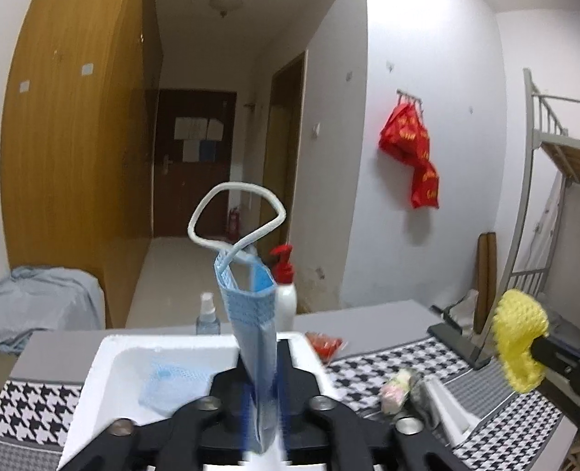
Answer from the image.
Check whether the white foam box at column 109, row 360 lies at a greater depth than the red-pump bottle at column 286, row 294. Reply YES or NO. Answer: NO
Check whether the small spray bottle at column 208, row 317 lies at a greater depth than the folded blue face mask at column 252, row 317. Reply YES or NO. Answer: YES
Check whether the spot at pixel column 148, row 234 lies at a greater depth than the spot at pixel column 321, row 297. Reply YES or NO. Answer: YES
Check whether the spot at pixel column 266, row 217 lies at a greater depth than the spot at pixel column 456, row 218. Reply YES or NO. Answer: YES
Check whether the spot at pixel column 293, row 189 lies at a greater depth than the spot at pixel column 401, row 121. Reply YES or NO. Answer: YES
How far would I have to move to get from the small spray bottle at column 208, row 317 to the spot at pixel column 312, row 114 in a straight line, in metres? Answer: Just about 1.83 meters.
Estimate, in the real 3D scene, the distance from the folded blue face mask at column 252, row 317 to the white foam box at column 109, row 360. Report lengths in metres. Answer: Somewhere around 0.17 meters.
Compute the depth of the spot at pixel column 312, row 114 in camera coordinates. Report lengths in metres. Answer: Its depth is about 1.89 meters.
